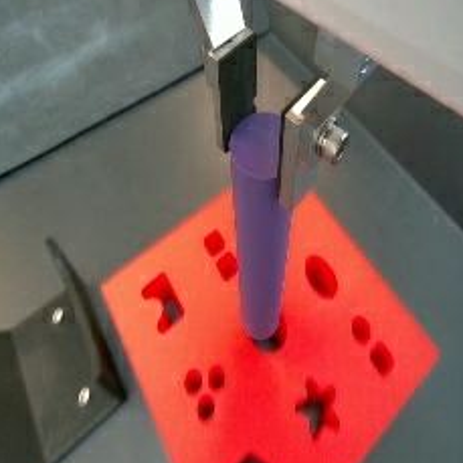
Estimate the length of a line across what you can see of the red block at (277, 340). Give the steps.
True size ≈ 23.1 cm
Edge pixels: (158, 432), (373, 268)
Size in the image = √((373 - 158)² + (432 - 268)²) = 270 px
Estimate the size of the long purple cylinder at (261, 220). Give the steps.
True size ≈ 14.6 cm
Edge pixels: (254, 114), (270, 333)
Size in the image = √((270 - 254)² + (333 - 114)²) = 220 px
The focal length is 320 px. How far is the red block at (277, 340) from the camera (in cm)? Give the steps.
Depth = focal length · true size / size in the image = 320 · 23.1 / 270 = 27.4 cm
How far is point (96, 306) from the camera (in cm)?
34.8
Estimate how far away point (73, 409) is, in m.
0.299
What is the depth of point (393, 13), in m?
0.062
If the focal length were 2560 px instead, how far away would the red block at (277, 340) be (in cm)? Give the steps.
Depth = focal length · true size / size in the image = 2560 · 23.1 / 270 = 219.0 cm
